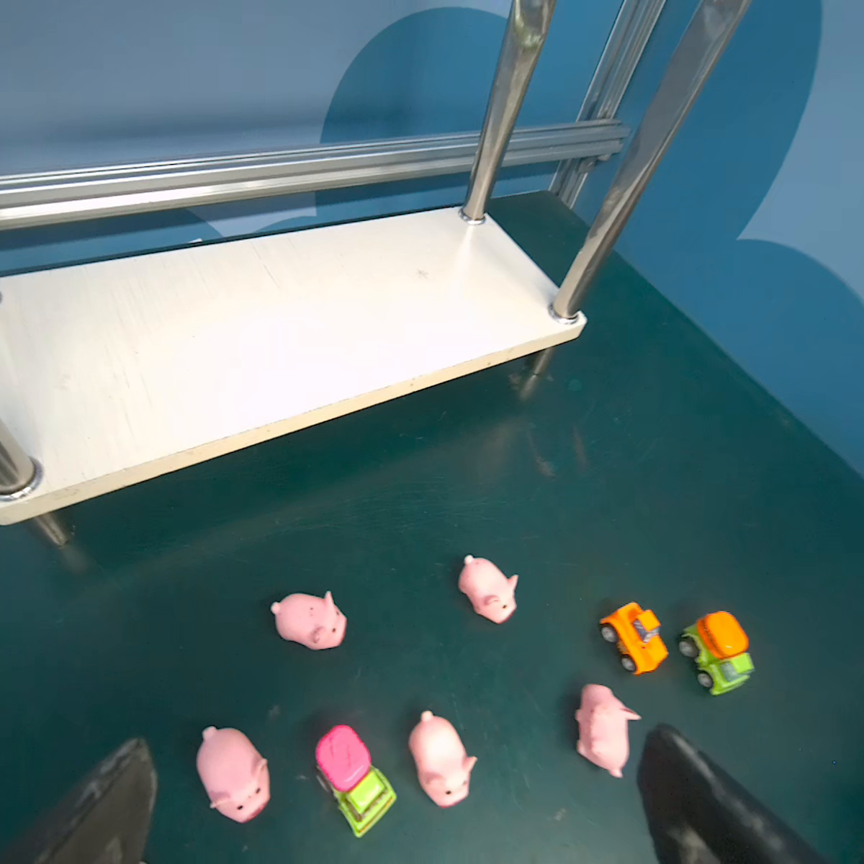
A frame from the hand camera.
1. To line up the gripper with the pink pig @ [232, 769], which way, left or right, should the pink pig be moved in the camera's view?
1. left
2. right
2
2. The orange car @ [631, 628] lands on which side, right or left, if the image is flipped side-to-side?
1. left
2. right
1
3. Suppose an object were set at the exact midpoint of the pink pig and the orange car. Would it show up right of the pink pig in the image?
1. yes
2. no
1
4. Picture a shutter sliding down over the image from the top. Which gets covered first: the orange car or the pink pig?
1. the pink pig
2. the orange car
2
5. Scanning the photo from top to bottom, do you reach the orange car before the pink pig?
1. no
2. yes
2
